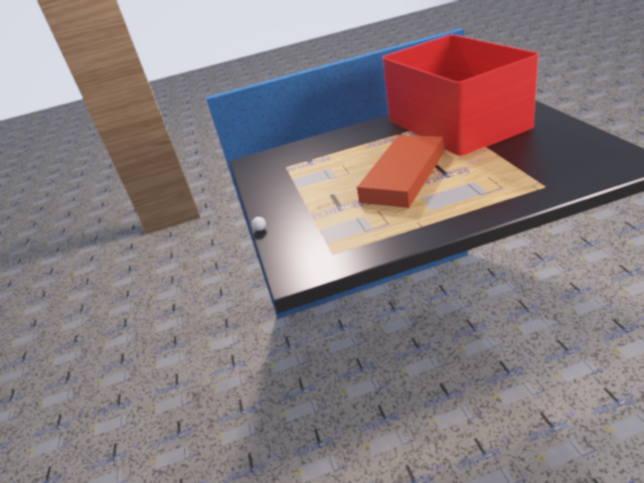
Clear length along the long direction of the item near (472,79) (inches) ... 11.1
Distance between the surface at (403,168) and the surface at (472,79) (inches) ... 8.3
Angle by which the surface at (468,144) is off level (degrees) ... 90
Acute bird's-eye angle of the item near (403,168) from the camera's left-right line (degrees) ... 63
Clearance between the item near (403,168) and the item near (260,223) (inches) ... 7.0
